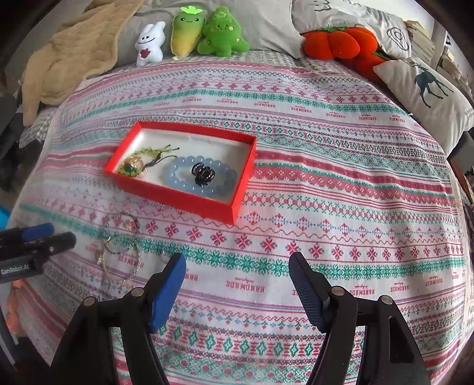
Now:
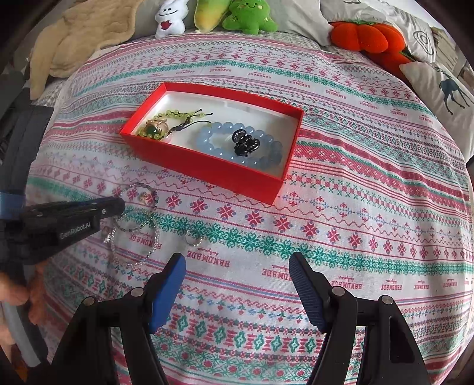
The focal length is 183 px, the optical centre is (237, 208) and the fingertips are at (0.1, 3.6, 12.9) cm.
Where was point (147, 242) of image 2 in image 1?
[133, 262]
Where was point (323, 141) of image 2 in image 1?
[283, 160]
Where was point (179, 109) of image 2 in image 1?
[151, 145]
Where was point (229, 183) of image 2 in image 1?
[196, 209]
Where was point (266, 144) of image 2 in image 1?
[222, 172]
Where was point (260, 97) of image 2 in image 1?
[218, 129]
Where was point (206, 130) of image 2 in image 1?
[173, 165]
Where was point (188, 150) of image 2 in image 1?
[156, 185]
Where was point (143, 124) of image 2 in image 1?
[123, 161]
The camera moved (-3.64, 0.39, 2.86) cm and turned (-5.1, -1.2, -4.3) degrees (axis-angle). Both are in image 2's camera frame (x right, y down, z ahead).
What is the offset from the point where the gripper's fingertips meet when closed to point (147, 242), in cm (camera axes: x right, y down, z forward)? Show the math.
Same point in image 1: (133, 262)
Lens distortion: too large to triangulate
Depth by eye: about 17.2 cm
Right of the camera: about -9.4 cm
Down from the camera: about 3.6 cm
Offset = (right, down, depth) - fingertips = (-9.4, 3.6, 17.2) - (0.1, 3.6, 12.9) = (-9.5, 0.0, 4.3) cm
Between the fingers? no
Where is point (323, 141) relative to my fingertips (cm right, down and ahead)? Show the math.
Same point in image 1: (283, 160)
Lens distortion: too large to triangulate
Depth by eye: about 20.7 cm
Right of the camera: about 11.0 cm
Down from the camera: about -8.6 cm
Offset = (right, down, depth) - fingertips = (11.0, -8.6, 20.7) - (0.1, 3.6, 12.9) = (10.9, -12.2, 7.8) cm
Between the fingers? no
